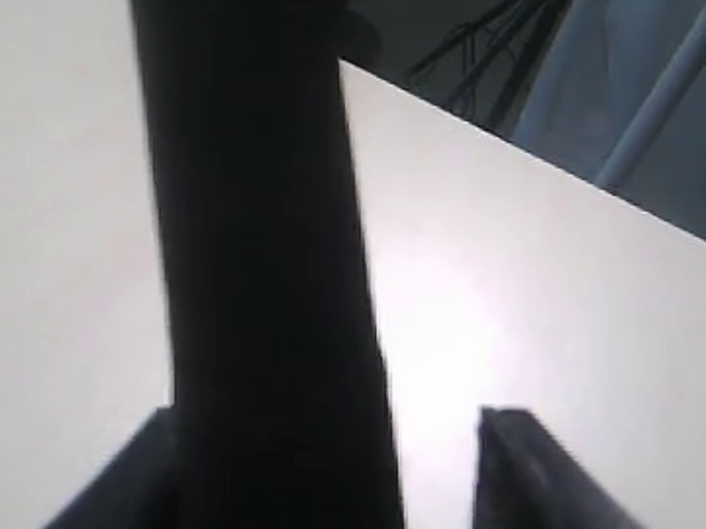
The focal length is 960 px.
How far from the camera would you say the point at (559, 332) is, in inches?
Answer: 20.8 in
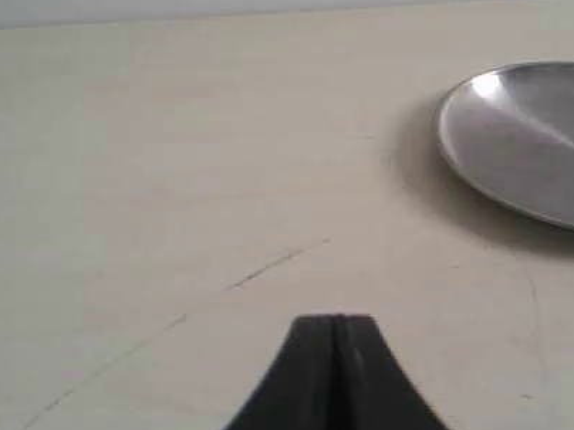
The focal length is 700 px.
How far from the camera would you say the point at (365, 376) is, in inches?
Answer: 3.7 in
